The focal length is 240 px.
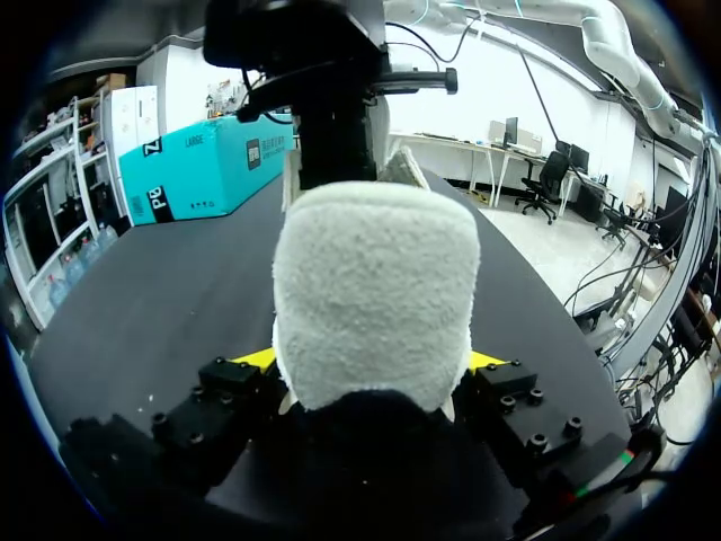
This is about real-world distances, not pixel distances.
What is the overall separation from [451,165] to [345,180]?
134.81 inches

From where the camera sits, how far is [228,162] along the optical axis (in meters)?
0.300

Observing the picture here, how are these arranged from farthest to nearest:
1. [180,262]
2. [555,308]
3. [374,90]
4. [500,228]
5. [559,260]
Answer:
[500,228], [559,260], [180,262], [555,308], [374,90]

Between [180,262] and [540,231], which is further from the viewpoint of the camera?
[540,231]

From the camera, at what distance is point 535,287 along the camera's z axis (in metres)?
0.201

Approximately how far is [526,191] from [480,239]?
12.193 ft

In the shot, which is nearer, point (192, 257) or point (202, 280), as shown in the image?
point (202, 280)

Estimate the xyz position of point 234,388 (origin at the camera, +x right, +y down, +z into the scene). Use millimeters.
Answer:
(-42, 39, 60)

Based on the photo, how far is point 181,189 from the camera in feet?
0.950

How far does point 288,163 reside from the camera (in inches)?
5.43

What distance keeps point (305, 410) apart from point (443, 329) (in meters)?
0.050

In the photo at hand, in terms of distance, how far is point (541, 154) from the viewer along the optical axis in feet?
8.768

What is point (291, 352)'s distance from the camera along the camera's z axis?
0.199 feet

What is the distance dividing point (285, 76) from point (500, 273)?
251 millimetres

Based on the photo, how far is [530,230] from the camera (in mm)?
2140

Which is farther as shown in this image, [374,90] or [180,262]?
[180,262]

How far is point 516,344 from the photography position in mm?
145

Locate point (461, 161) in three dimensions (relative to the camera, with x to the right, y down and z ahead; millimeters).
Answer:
(1365, -1481, 2983)

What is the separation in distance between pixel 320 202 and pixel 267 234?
245mm

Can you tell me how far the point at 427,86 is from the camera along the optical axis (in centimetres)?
10.4

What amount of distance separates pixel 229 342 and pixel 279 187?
37.4 centimetres

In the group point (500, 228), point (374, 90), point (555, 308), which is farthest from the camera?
point (500, 228)

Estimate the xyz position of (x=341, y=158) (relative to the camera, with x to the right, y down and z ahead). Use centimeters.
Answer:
(-1.4, -6.3, 13.0)
